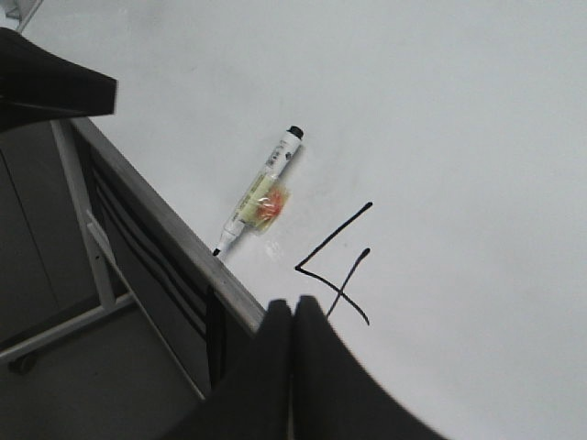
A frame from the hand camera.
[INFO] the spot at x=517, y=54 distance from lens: 13 inches
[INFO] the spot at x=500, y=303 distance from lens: 11 inches
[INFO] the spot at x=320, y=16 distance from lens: 17 inches
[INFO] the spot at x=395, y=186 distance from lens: 13 inches
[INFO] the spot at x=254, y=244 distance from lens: 15 inches
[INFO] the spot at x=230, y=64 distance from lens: 19 inches
